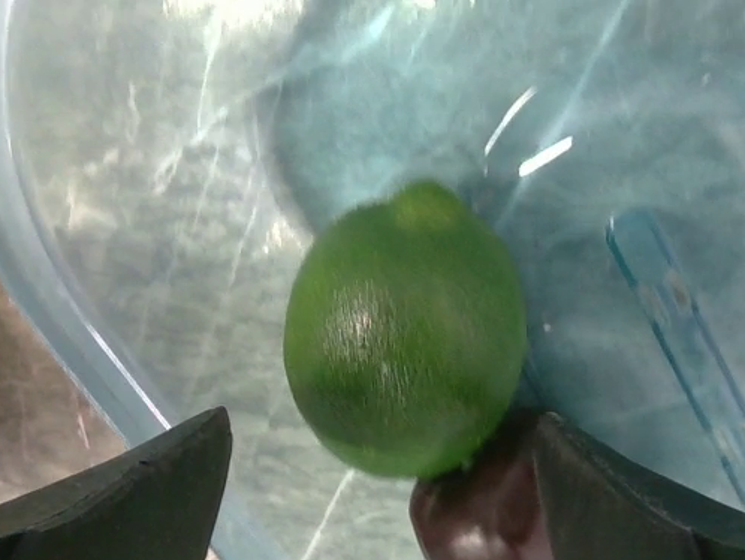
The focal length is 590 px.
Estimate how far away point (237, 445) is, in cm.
25.5
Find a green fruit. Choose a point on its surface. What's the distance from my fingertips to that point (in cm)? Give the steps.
Where the fingertips would meet: at (377, 424), depth ≈ 14.9 cm
Green fruit: at (406, 331), depth ≈ 13.8 cm
Forward = object depth − fingertip depth = 13.8 − 14.9 = -1.1 cm
Right of the fingertips ≈ 0.7 cm
Down from the fingertips ≈ -2.3 cm
Straight-line distance = √(forward² + right² + down²) = √((-1.1)² + 0.7² + (-2.3)²) = 2.6 cm
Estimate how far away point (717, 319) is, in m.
0.175
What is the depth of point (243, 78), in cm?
18.3
